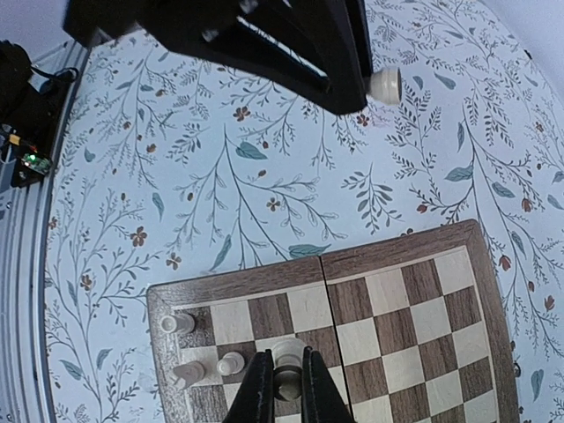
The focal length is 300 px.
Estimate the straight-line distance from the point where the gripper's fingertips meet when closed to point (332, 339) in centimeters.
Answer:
11.8

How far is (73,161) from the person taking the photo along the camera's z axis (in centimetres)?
30.5

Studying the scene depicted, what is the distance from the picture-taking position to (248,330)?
0.206 metres

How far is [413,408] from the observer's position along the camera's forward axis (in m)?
0.175

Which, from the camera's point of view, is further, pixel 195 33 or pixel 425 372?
pixel 425 372

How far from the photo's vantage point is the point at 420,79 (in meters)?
0.308

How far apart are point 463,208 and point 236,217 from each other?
0.213 m

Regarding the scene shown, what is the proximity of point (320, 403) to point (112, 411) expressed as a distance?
264 mm

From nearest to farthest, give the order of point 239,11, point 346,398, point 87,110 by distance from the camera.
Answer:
point 239,11 < point 346,398 < point 87,110

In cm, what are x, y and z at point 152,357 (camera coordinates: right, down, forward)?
(-11.5, 12.9, 22.5)

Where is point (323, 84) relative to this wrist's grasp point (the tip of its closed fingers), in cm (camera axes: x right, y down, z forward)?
(1.4, -10.0, 1.4)

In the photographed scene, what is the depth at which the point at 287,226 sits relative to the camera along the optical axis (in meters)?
0.258

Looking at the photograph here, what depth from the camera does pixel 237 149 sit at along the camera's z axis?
28.9cm

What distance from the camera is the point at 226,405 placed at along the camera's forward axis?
18.7 centimetres

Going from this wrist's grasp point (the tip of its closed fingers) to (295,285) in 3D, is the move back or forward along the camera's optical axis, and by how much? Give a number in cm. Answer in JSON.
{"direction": "forward", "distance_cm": 12.2}

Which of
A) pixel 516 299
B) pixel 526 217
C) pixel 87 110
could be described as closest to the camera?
pixel 516 299

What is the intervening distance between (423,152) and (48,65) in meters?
0.627

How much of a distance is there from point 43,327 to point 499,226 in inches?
19.04

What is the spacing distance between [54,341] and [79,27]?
312mm

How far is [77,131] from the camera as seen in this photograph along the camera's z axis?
0.322 m

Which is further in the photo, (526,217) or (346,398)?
(526,217)

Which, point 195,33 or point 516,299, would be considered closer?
point 195,33

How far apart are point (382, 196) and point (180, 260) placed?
0.190 m

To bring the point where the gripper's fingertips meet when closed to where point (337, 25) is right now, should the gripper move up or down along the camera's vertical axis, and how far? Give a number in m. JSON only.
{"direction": "up", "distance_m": 0.108}

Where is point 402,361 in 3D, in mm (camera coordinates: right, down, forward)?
(87, 111, 189)

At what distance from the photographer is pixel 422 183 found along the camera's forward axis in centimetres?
26.2

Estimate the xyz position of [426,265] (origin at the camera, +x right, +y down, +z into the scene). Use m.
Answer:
(0.111, 0.043, 0.212)
